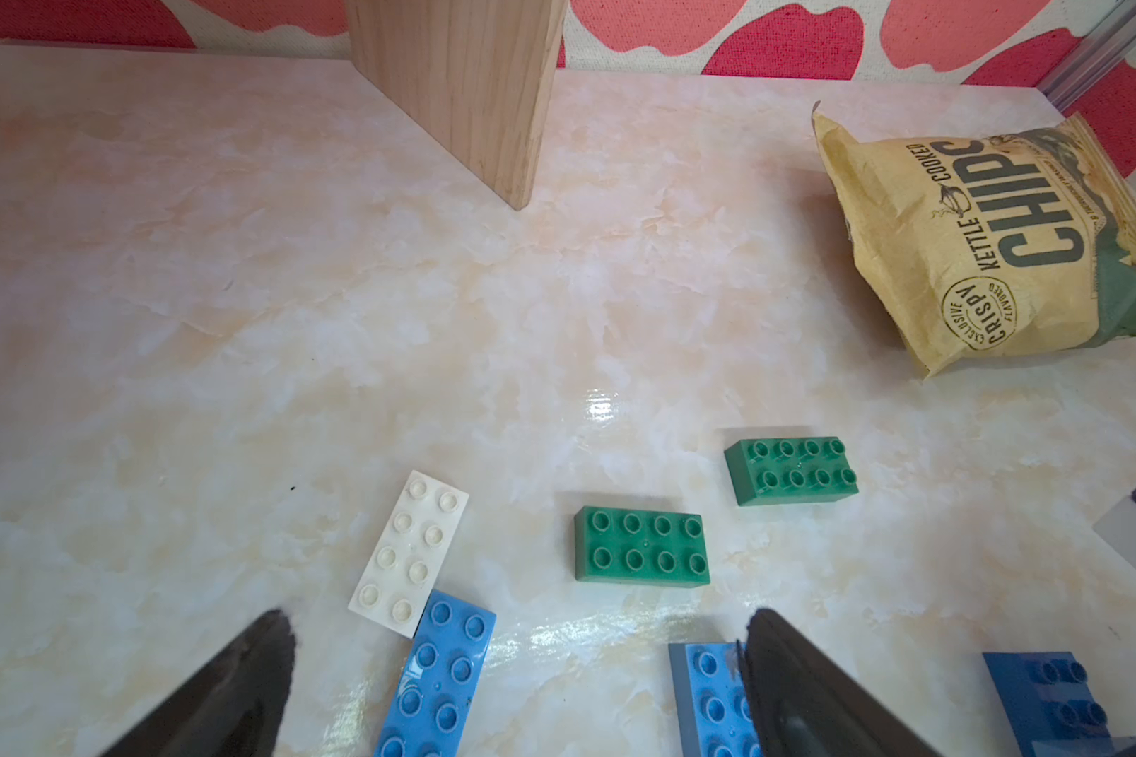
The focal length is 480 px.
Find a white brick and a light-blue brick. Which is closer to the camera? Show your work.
White brick: pixel (411, 553), depth ≈ 22.1 cm
Light-blue brick: pixel (437, 692), depth ≈ 19.8 cm
Comparison: 19.8 < 22.1
Answer: light-blue brick
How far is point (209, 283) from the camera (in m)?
0.295
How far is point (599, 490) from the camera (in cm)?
26.7
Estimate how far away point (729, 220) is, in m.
0.385
